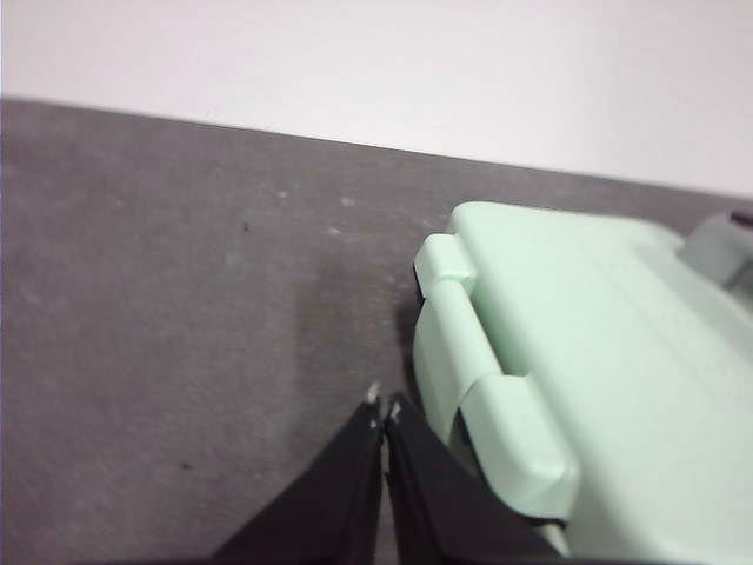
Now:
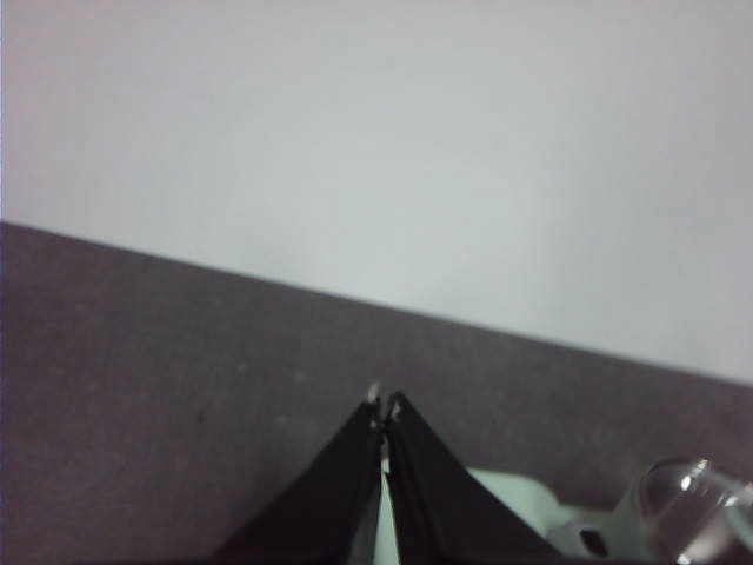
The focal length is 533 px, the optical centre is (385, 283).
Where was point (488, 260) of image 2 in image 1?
[536, 83]
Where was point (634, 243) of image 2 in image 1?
[698, 41]
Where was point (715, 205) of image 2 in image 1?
out of view
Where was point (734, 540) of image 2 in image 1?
out of view
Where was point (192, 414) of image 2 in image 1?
[235, 226]
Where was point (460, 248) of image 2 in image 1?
[503, 72]
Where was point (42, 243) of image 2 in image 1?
[51, 109]
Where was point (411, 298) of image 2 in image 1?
[454, 143]
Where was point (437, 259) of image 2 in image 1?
[478, 88]
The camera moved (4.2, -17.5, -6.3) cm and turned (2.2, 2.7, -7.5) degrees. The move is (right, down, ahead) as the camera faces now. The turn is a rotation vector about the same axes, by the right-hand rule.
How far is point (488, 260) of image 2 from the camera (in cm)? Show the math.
In image 1: (536, 83)
Lens distortion: small
With the camera's turn undone = (536, 83) rotated by (-2.2, -2.7, 7.5) degrees = (530, 128)
Parallax in y = 128 - 260 = -132 px
Pixels from centre = 128 - 283 = -155 px
Depth = (focal length * move down - pixels from centre * move ahead) / parallax = (533 * (-17.5) - (-155) * (-6.3)) / (-132) = (-9327.5 - 976.5) / (-132) = -10304 / (-132) = 78.1 cm
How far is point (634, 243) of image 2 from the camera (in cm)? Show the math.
In image 1: (698, 41)
Lens distortion: small
With the camera's turn undone = (698, 41) rotated by (-2.2, -2.7, 7.5) degrees = (687, 111)
Parallax in y = 111 - 243 = -132 px
Pixels from centre = 111 - 283 = -172 px
Depth = (focal length * move down - pixels from centre * move ahead) / parallax = (533 * (-17.5) - (-172) * (-6.3)) / (-132) = (-9327.5 - 1083.6) / (-132) = -10411.1 / (-132) = 78.9 cm
